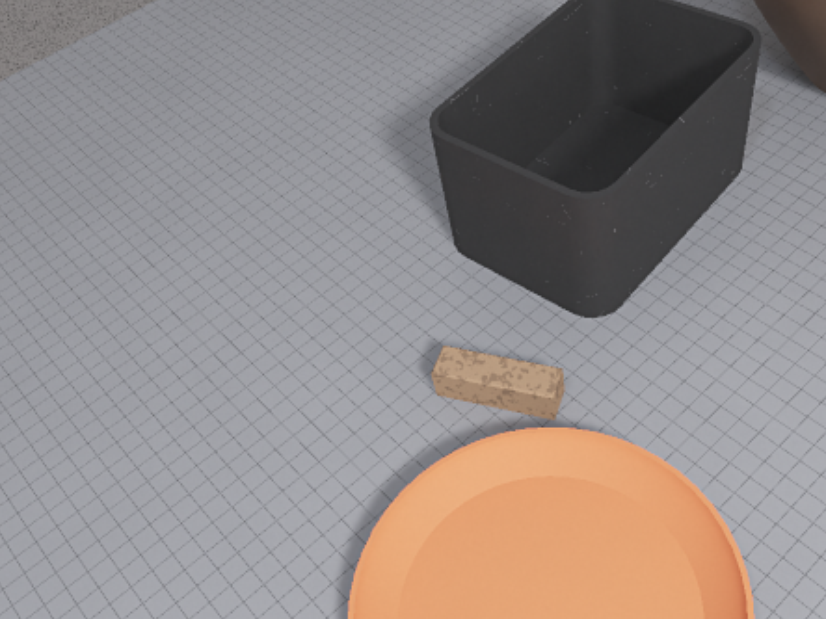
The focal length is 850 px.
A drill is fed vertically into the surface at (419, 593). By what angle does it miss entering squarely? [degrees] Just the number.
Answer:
0
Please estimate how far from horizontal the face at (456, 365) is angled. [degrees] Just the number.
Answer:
1
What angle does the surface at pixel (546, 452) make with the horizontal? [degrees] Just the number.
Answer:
40
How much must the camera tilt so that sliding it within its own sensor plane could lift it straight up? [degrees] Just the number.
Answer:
48
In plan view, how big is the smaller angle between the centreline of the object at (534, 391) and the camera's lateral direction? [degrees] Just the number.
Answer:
22
